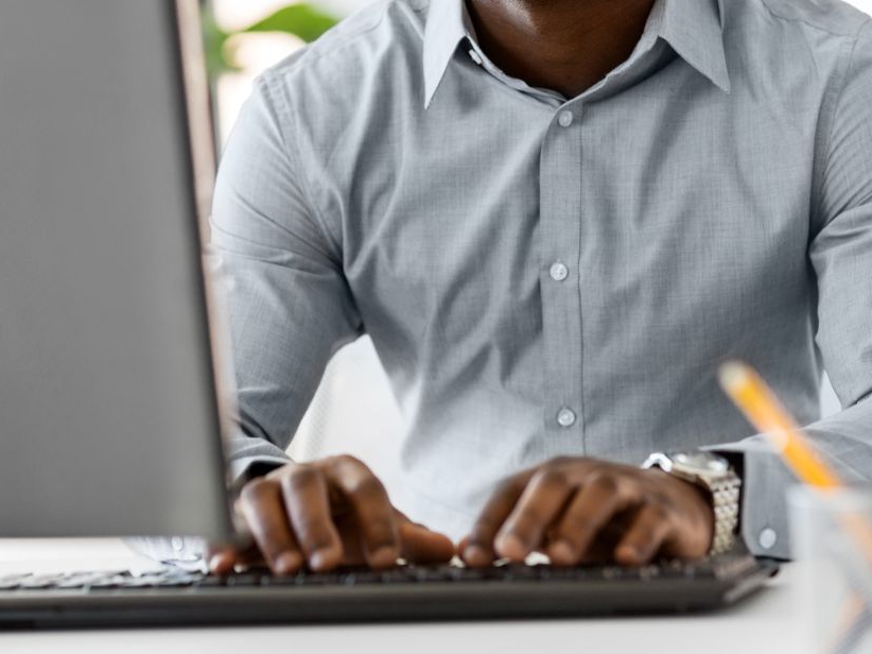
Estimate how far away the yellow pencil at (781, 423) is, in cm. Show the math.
Opposite edges: (724, 364), (830, 489)
Real span across the line of sight ~ 6.8 cm
Span in pixels = sqrt((830 - 724)**2 + (489 - 364)**2) = 164 px
Focal length ~ 3990 px
Depth = focal length * real span / span in pixels = 3990 * 6.8 / 164 = 165.4 cm
